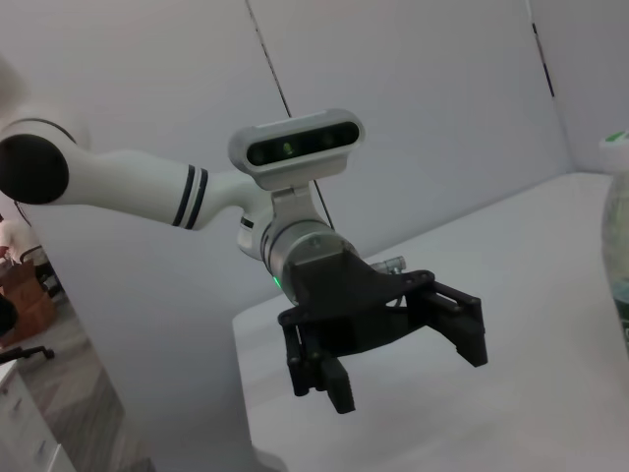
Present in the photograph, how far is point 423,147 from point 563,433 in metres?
0.597

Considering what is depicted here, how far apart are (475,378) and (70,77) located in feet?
2.182

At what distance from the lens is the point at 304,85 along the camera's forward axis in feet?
2.892

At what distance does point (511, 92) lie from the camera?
3.075ft

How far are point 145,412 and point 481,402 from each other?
0.633 metres

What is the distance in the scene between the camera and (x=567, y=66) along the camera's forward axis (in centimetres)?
88.0

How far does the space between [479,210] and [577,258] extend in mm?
317

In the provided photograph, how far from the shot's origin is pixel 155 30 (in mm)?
834

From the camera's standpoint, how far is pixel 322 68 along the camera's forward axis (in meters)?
0.880

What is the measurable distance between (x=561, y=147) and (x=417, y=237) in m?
0.277

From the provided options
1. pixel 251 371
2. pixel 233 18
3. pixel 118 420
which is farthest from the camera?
pixel 118 420

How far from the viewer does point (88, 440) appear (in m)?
1.849

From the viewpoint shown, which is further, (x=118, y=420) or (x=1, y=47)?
(x=118, y=420)

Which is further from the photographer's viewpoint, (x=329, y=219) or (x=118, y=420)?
(x=118, y=420)

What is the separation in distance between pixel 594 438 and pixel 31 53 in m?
0.801

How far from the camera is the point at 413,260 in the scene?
0.855m

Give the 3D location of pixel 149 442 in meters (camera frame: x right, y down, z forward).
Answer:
(-0.271, 0.324, 0.951)

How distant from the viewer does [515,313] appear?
0.592m

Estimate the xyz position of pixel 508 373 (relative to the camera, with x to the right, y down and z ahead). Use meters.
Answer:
(0.155, 0.112, 0.496)

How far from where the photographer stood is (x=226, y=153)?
2.909 ft

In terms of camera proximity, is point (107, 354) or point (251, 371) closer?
point (251, 371)

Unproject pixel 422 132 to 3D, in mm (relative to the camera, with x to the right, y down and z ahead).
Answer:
(157, -164, 927)

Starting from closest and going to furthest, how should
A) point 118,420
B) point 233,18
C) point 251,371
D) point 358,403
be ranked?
point 358,403 → point 251,371 → point 233,18 → point 118,420
